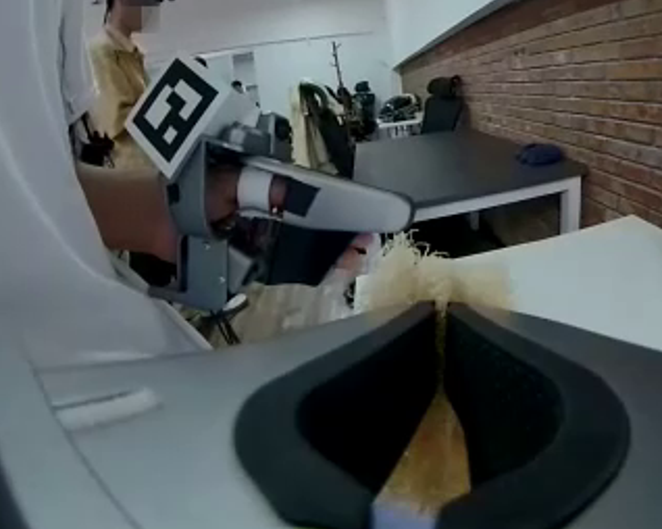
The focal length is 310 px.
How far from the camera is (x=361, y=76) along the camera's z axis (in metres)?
4.130

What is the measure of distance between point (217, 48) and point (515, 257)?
16.961ft

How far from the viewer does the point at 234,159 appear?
192 mm

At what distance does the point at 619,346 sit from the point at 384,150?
1590 mm

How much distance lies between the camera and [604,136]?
64.1cm

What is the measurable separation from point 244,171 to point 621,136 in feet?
3.146

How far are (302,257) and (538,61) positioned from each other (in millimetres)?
1235

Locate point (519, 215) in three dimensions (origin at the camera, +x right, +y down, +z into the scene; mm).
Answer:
(912, -195, 1369)

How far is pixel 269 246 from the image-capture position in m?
0.246

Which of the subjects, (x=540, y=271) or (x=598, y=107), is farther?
(x=598, y=107)

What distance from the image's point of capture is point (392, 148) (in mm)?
1551

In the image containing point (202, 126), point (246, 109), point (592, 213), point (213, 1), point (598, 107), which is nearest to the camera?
point (202, 126)

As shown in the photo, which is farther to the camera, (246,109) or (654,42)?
(654,42)

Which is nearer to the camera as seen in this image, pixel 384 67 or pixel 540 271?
pixel 540 271

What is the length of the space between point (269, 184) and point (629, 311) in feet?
1.513

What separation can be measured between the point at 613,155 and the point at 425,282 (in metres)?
0.963

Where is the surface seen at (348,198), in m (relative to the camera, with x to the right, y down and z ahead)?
(0.009, -0.038, 0.188)

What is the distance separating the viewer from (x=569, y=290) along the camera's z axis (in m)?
0.399

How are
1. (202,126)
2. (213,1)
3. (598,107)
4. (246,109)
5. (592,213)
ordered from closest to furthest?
(202,126), (246,109), (598,107), (592,213), (213,1)

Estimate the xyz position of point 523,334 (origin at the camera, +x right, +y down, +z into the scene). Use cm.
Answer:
(5.0, 2.2, 7.8)

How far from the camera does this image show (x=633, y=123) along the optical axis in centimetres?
51.2

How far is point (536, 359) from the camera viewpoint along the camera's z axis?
6.5 cm

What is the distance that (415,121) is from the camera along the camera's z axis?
94.84 inches
